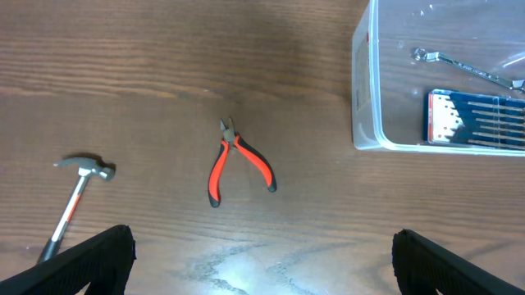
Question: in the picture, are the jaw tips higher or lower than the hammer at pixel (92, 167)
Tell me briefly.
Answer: The jaw tips are lower in the picture.

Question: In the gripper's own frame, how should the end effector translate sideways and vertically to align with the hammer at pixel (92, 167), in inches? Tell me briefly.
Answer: You'd move 8.2 in left and 3.5 in down.

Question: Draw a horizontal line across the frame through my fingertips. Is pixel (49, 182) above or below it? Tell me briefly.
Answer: Pixel (49, 182) appears above the fingertips in the frame.

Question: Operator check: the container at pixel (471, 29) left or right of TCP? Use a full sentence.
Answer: The lateral correction needed for the container at pixel (471, 29) is to the right.

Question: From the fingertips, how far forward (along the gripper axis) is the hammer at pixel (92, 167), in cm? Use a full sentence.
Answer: The forward distance from the fingertips along the gripper's axis to the hammer at pixel (92, 167) is 20.4 cm.

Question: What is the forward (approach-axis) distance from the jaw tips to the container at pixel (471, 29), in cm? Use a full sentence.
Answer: The forward offset of the container at pixel (471, 29) from the gripper's fingertips along the gripper's axis is 33.4 cm.

